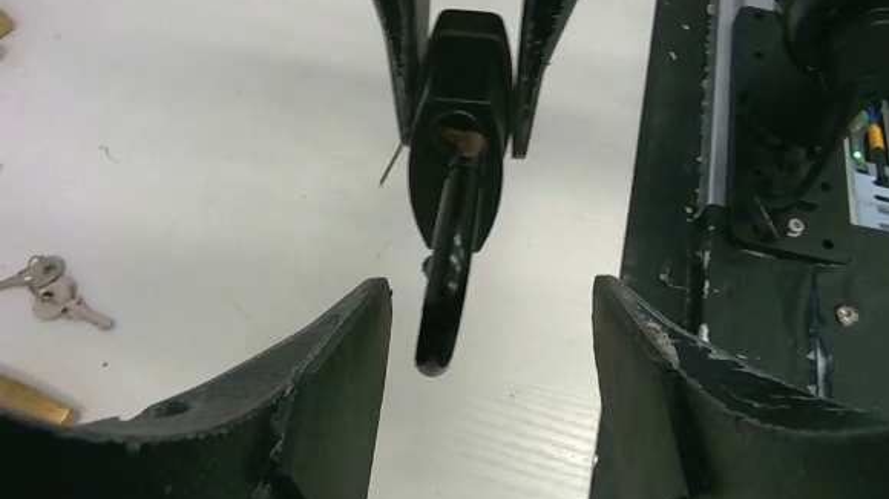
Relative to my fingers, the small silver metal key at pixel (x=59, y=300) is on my left.
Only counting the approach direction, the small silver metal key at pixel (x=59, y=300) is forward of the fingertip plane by 7.9 centimeters.
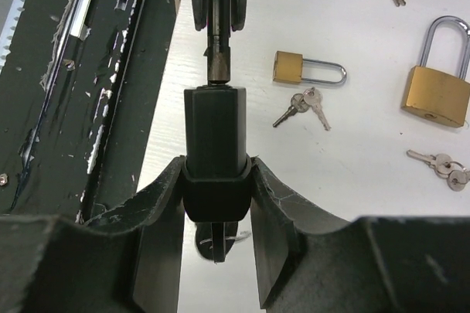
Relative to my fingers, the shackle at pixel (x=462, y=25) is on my right.
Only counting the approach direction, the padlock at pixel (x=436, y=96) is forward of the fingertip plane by 12.0 centimeters.
